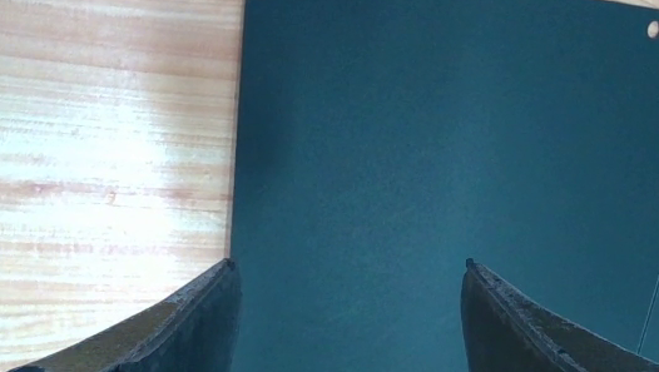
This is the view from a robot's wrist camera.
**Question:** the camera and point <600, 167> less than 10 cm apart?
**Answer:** no

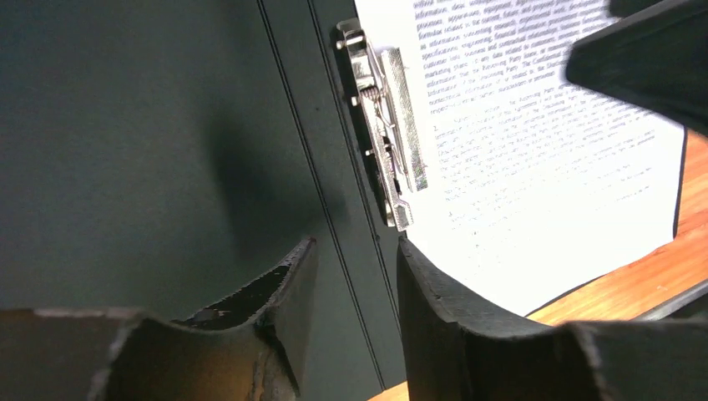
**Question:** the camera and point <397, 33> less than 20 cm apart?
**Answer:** yes

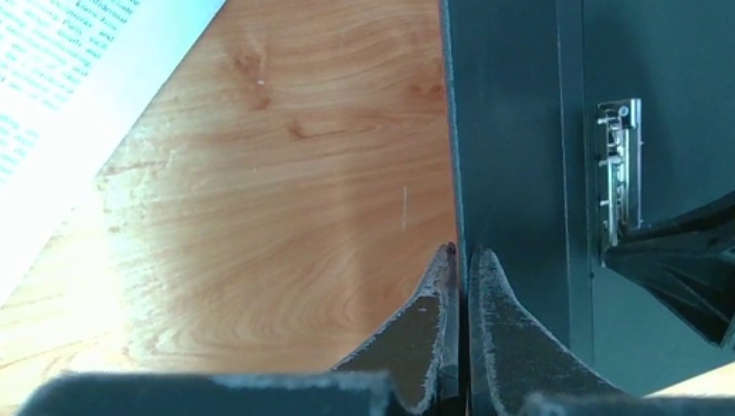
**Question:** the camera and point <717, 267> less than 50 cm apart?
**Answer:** yes

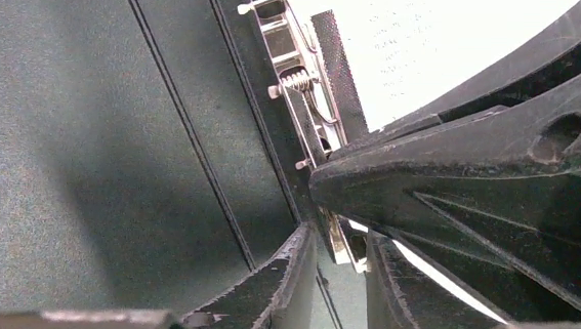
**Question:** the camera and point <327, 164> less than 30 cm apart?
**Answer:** yes

